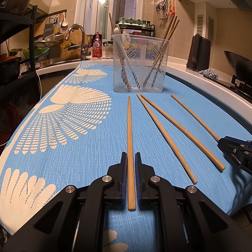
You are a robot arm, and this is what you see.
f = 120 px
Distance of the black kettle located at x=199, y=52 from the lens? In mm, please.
500
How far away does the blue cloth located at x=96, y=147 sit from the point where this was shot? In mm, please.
143
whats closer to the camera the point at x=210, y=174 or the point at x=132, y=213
point at x=132, y=213
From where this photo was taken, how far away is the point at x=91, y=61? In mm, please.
645
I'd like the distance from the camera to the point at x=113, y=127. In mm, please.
180
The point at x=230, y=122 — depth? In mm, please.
212
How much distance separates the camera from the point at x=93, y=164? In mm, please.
122
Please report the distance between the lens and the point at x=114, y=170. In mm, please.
92
